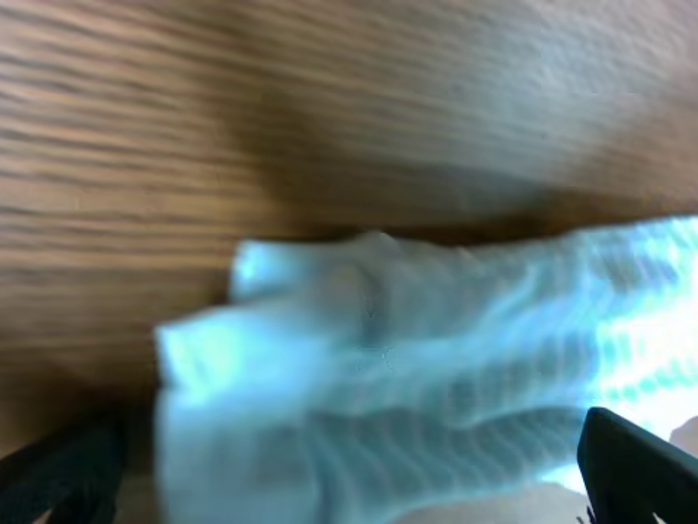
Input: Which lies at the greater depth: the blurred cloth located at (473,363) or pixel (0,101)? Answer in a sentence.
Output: In terms of distance to the camera, between the blurred cloth located at (473,363) and pixel (0,101) the larger belongs to the blurred cloth located at (473,363).
